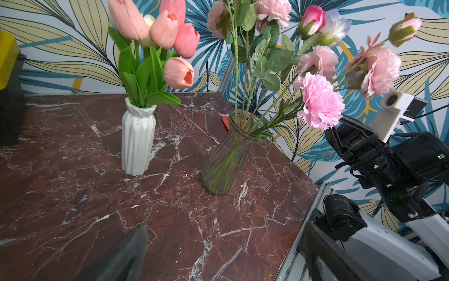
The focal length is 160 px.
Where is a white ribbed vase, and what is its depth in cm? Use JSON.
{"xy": [138, 120], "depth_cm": 29.9}
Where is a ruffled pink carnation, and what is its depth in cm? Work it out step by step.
Position in the image: (321, 59)
Endpoints: (301, 56), (335, 65)
Size in the image = √((335 − 301)² + (65 − 56)²) = 35 px
Physical size ≈ 6.4 cm
Distance from the camera = focal length × physical size / size in the image = 160 × 6.4 / 35 = 29.3 cm
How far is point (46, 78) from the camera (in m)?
0.454
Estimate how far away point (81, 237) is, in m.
0.272
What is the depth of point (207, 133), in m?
0.634
